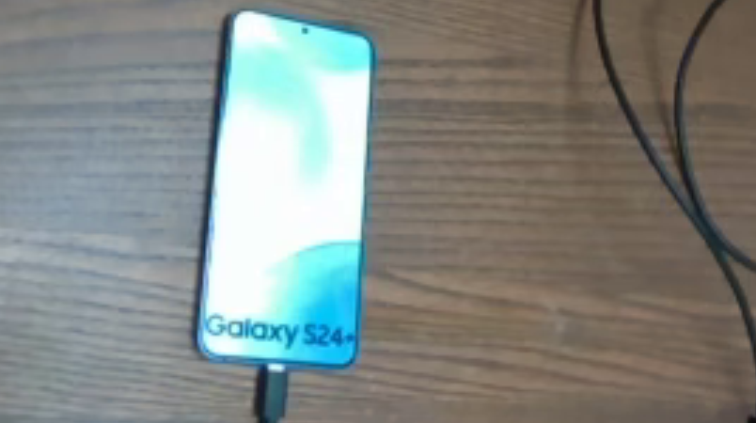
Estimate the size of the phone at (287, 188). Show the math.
Real size ≈ 15.6 cm
Edge pixels: (276, 361), (298, 21)
Apparent size = √((298 - 276)² + (361 - 21)²) = 341 px
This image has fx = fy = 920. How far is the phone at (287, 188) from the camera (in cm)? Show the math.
Distance from the camera = focal length × real size / apparent size = 920 × 15.6 / 341 = 42.1 cm
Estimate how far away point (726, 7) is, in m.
0.565
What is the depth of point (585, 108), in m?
0.504
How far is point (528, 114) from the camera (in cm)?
48.9
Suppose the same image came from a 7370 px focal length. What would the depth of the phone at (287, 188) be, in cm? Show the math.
Distance from the camera = focal length × real size / apparent size = 7370 × 15.6 / 341 = 337.2 cm
